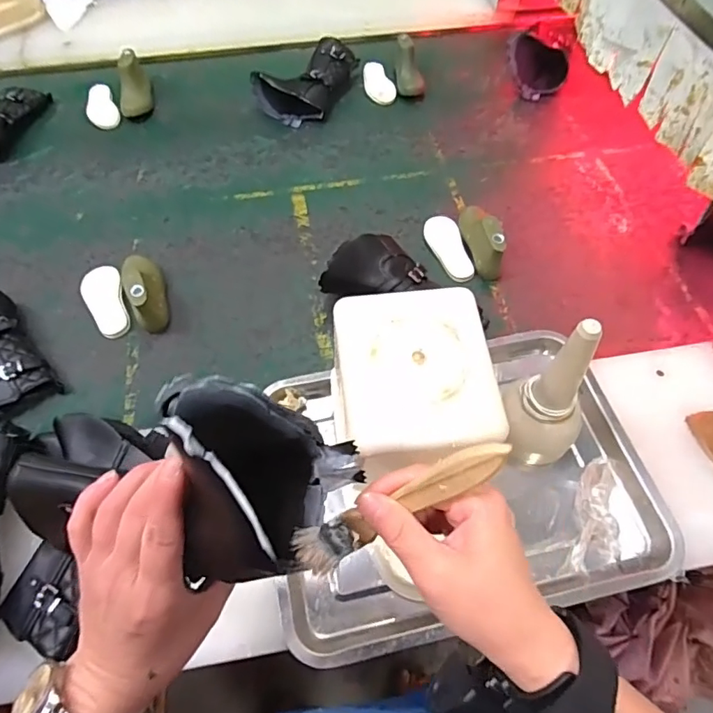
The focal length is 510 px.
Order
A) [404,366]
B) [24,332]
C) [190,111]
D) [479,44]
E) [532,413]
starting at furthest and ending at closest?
[479,44]
[190,111]
[24,332]
[532,413]
[404,366]

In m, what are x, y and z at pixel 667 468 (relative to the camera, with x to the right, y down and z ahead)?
(0.335, 0.121, 0.547)

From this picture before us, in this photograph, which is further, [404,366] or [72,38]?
[72,38]

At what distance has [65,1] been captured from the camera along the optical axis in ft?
3.545

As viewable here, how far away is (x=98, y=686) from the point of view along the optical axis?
0.853 ft

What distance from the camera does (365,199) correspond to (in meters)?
0.843

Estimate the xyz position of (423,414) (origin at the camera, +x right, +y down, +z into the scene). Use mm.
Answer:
(54, 46, 403)

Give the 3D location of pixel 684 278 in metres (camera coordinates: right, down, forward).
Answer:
(0.497, -0.118, 0.767)

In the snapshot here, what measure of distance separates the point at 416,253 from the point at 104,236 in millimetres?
492

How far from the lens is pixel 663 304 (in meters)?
0.725

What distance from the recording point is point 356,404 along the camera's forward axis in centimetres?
41.0

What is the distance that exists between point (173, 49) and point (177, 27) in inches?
2.34

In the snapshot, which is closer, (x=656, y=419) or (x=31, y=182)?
(x=656, y=419)

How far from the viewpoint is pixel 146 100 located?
0.977 metres

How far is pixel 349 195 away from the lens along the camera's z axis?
2.795 feet

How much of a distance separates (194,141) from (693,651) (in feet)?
4.571

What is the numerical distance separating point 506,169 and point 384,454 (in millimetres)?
666

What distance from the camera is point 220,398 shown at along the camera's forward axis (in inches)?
9.10

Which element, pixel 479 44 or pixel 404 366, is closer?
pixel 404 366

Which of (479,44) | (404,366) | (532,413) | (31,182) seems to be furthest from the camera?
(479,44)

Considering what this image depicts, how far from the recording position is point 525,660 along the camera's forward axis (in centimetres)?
23.9

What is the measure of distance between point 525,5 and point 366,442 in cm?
111.2

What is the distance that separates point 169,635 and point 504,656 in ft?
0.554
